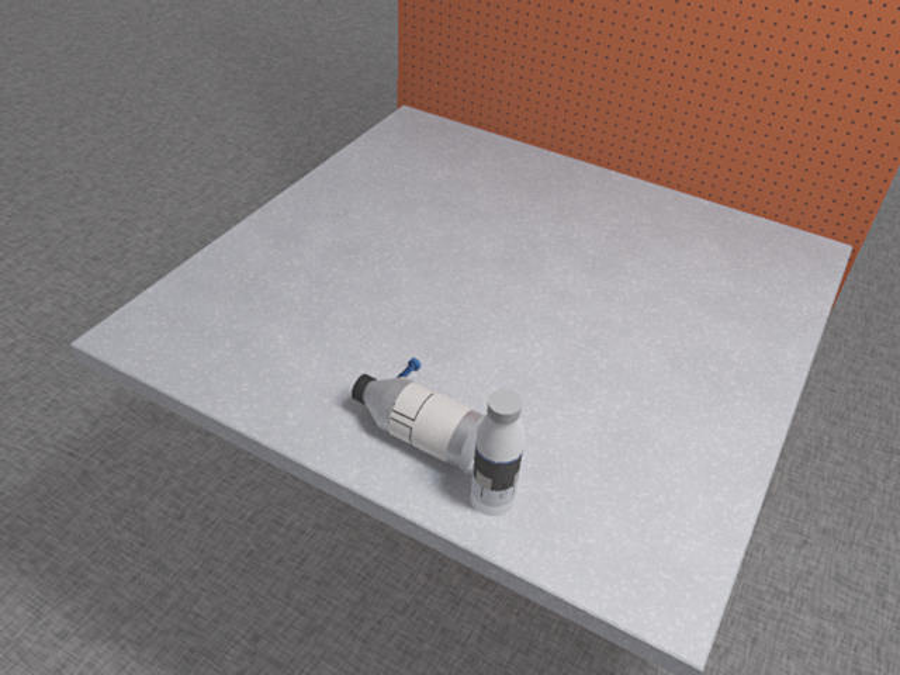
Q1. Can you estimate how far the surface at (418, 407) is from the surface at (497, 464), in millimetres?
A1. 115

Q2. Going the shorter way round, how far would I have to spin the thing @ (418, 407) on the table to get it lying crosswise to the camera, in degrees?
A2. 31

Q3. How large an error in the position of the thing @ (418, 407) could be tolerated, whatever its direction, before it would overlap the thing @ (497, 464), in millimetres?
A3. 17

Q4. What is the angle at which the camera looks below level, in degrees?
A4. 42

